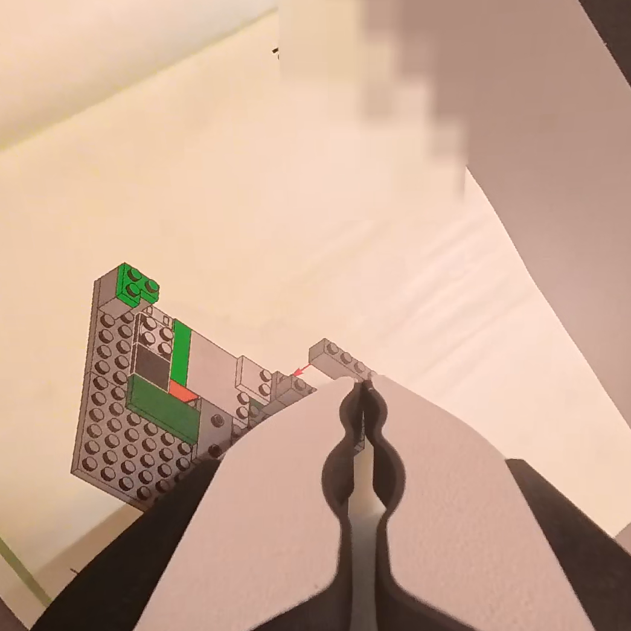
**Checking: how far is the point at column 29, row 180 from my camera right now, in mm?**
It's roughly 151 millimeters from the lens.

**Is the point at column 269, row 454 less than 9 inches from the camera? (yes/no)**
yes

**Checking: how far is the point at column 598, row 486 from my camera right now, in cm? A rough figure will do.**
It's 15 centimeters away.

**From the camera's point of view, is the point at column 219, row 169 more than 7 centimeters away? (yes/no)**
yes

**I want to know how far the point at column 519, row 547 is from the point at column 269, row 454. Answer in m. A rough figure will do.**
Roughly 0.05 meters in a straight line.

